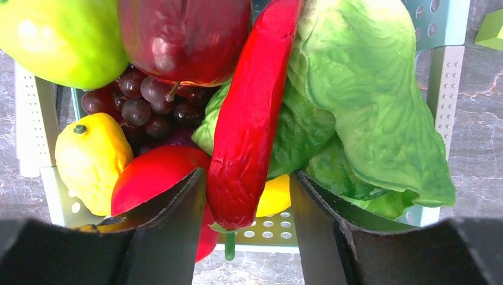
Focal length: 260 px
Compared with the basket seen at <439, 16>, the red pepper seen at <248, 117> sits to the left in the photo.
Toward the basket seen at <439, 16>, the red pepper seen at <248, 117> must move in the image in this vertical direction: up.
